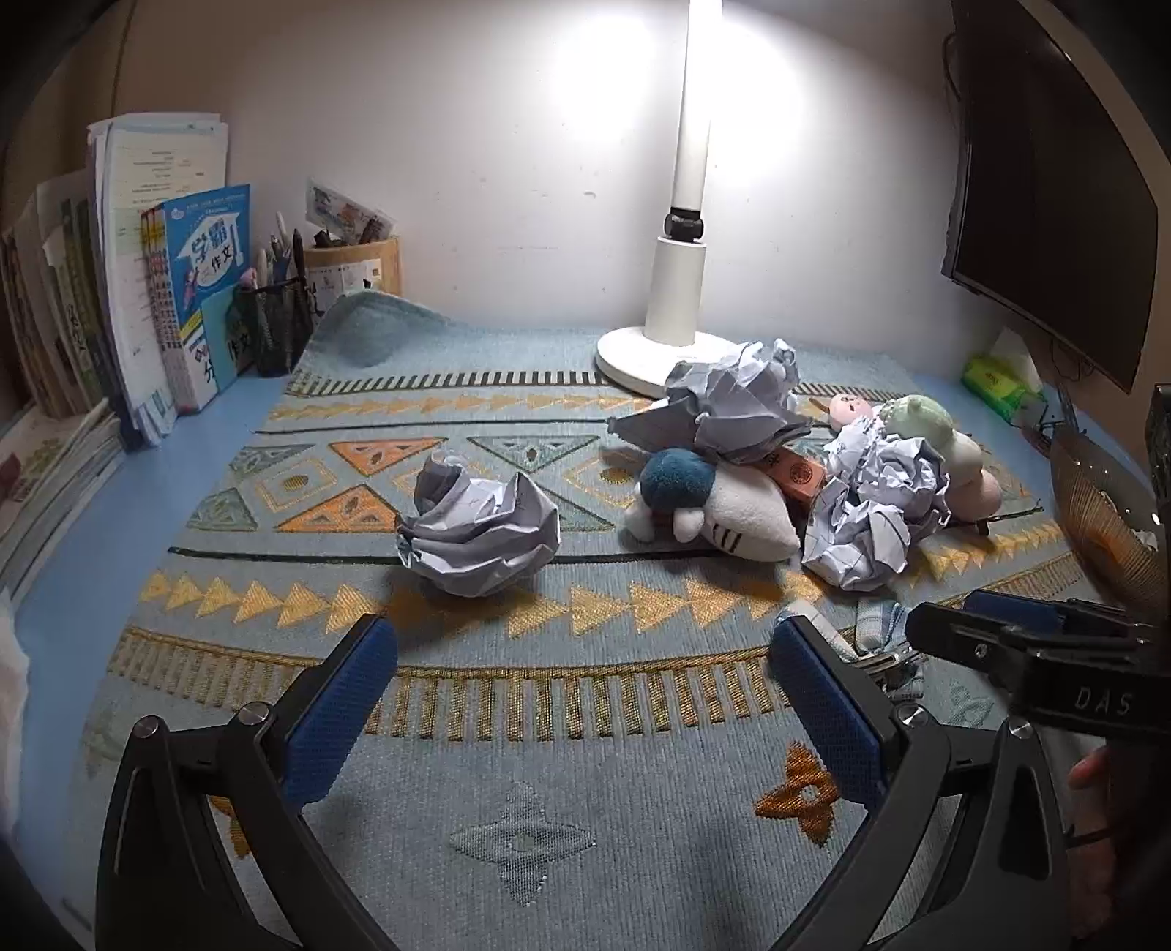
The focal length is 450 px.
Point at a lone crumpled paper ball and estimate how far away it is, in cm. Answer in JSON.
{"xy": [478, 531], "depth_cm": 16.6}
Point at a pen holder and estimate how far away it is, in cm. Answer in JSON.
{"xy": [275, 322], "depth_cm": 35.0}
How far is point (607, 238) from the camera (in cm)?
40.6
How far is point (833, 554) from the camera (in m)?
0.195
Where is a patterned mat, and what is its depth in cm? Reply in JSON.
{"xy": [513, 732], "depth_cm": 14.0}
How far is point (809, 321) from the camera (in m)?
0.467
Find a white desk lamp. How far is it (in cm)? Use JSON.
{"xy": [678, 308], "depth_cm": 38.2}
